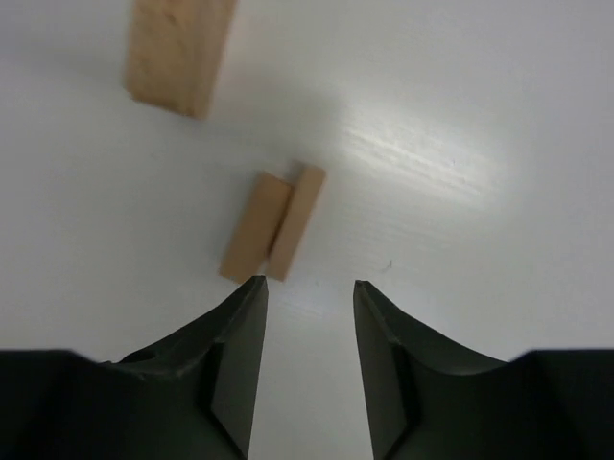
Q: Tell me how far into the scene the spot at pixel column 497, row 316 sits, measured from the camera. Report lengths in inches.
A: 10.7 inches
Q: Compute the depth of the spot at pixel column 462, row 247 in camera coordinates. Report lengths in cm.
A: 25.9 centimeters
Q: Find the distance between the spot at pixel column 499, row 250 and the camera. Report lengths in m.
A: 0.259 meters
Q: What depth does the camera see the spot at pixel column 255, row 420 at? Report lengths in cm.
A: 29.9 centimeters
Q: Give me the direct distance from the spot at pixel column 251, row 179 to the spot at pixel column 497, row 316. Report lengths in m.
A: 0.200 meters
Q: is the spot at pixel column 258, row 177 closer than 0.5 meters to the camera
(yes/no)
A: yes
